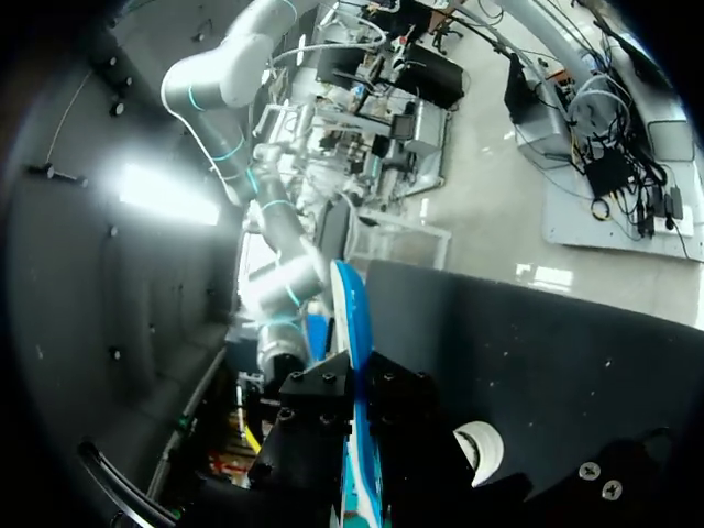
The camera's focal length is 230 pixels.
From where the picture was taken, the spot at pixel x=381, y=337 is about 55.7cm away.
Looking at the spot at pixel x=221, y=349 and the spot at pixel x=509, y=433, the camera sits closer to the spot at pixel x=509, y=433.
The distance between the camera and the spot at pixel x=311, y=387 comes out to 7.8cm.
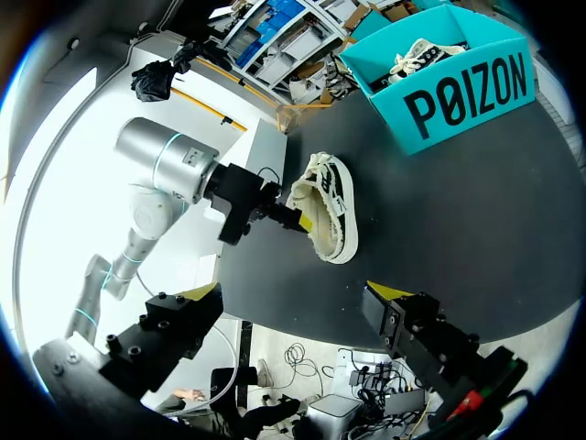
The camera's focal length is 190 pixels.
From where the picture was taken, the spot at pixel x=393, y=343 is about 6.7cm away.
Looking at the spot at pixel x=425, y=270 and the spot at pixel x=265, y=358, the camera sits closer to the spot at pixel x=425, y=270.
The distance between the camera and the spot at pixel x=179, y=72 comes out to 130.6cm.
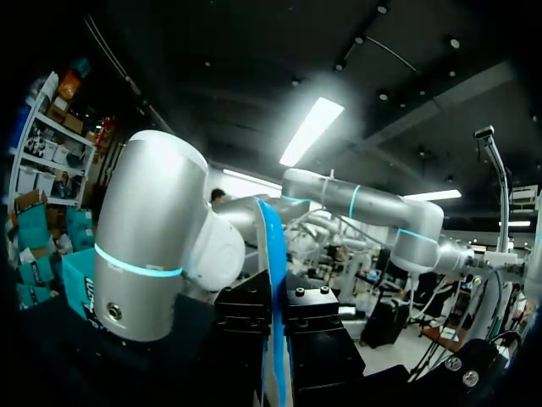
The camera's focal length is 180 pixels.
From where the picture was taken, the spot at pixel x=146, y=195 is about 10.4cm away.
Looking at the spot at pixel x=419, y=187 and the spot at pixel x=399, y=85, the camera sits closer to the spot at pixel x=399, y=85.
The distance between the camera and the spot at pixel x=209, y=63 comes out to 171.6cm.
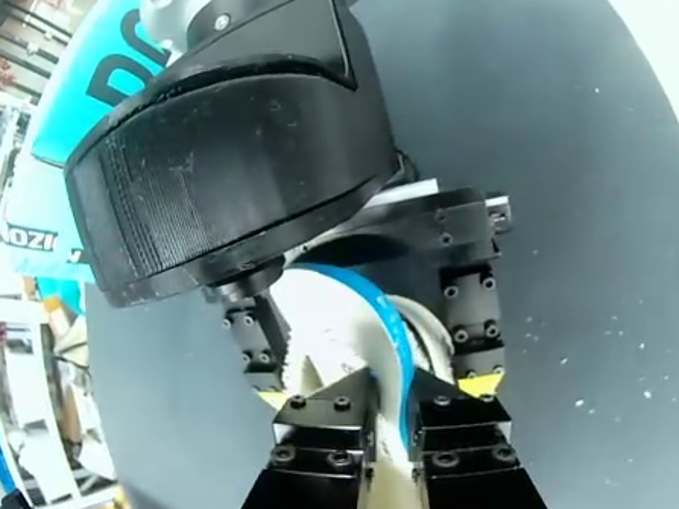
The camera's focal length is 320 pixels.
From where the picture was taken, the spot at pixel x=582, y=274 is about 12.5cm away.
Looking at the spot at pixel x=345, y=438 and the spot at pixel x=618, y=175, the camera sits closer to the spot at pixel x=345, y=438.
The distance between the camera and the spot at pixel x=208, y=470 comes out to 22.2cm.
